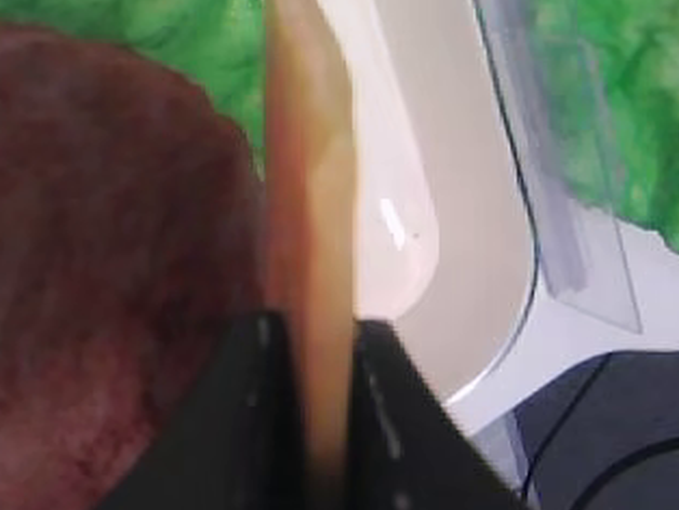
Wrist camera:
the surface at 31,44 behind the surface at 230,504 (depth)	70 millimeters
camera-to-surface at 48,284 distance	159 millimeters
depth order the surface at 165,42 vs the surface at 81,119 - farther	the surface at 165,42
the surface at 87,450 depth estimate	170 millimeters
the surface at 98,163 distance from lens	160 millimeters
